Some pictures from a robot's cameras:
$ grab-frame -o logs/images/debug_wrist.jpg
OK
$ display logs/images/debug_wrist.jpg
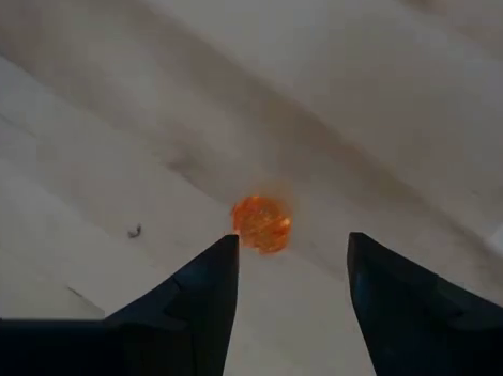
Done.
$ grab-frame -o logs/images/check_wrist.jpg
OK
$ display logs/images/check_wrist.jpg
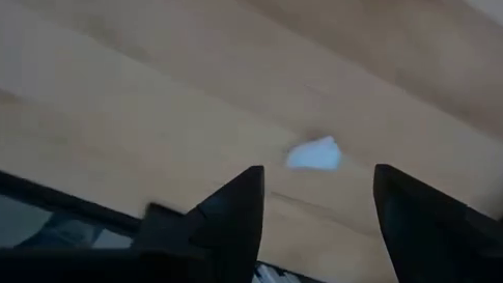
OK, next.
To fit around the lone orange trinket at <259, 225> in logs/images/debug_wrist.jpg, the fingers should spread 2.3 centimetres.
